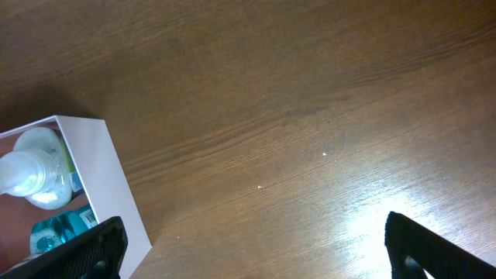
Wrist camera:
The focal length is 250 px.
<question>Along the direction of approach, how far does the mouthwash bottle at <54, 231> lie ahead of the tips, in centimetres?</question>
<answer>10.0 centimetres</answer>
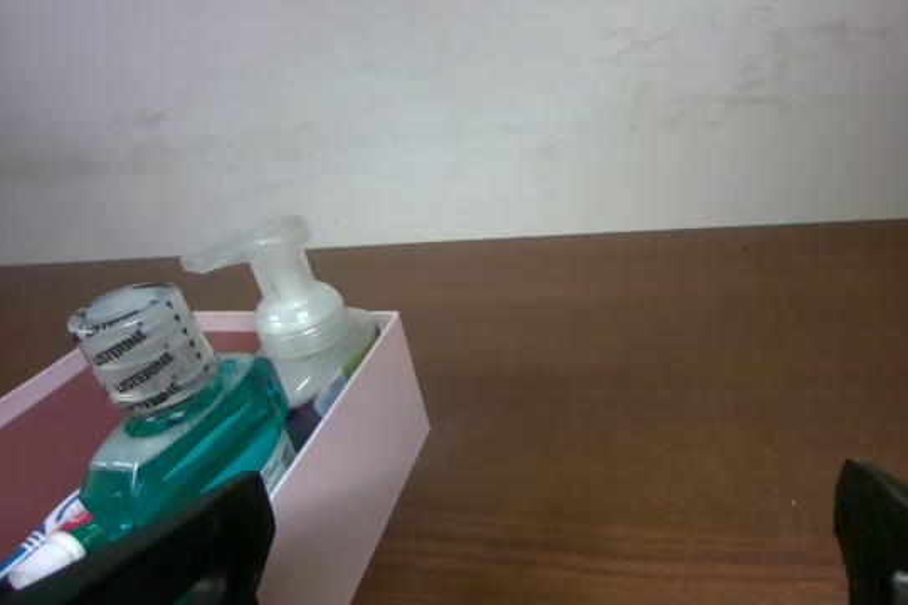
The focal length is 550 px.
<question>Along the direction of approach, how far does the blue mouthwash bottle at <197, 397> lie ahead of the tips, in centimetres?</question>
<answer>8.2 centimetres</answer>
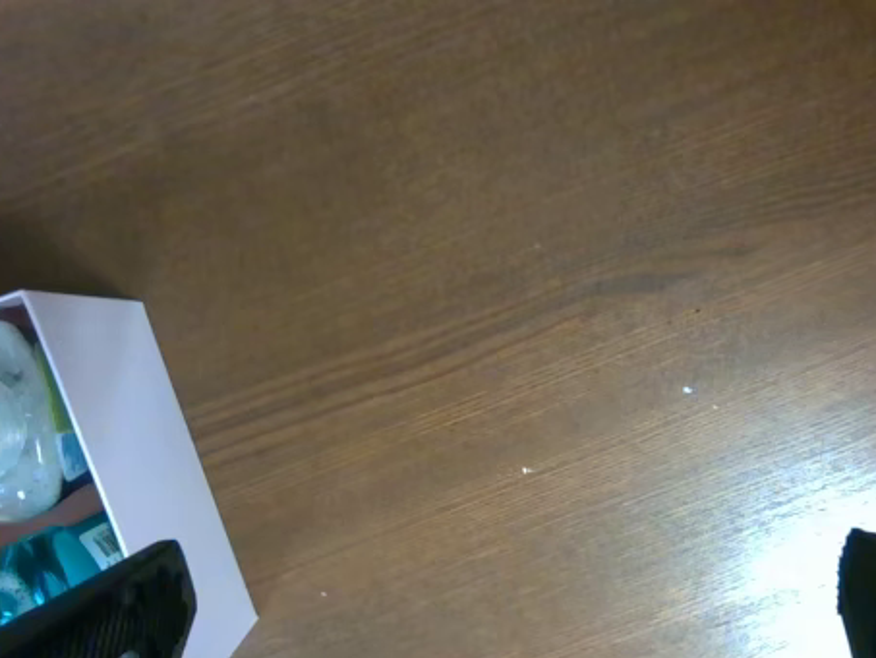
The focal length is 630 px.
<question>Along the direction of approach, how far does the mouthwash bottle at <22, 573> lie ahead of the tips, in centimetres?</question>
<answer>10.3 centimetres</answer>
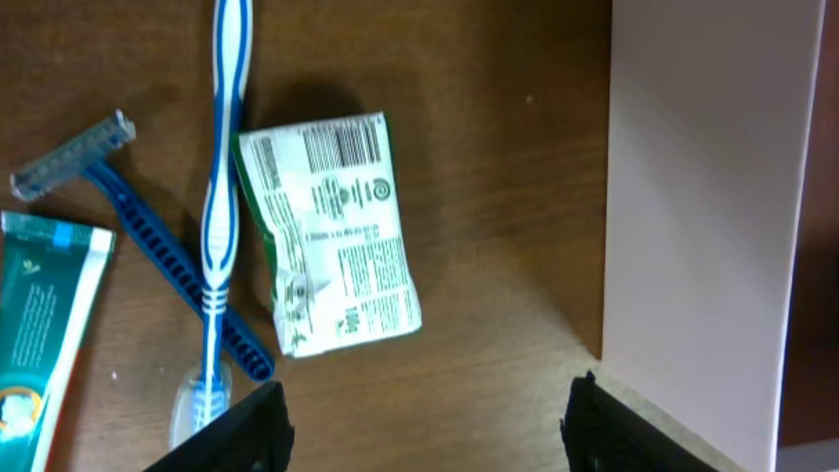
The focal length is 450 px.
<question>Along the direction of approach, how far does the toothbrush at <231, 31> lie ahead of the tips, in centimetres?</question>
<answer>11.2 centimetres</answer>
